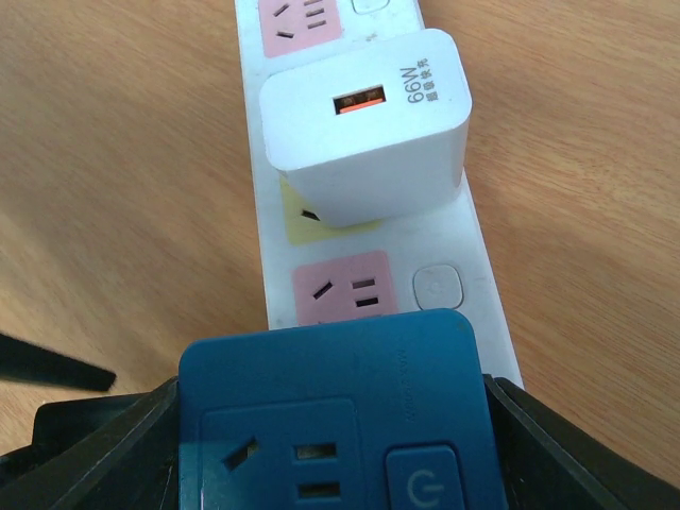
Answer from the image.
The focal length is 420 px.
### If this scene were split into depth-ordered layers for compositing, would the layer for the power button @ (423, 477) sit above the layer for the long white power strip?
Yes.

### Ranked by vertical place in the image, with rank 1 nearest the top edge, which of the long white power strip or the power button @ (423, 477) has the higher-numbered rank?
The power button.

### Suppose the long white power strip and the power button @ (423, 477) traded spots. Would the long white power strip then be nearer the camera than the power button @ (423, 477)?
Yes.

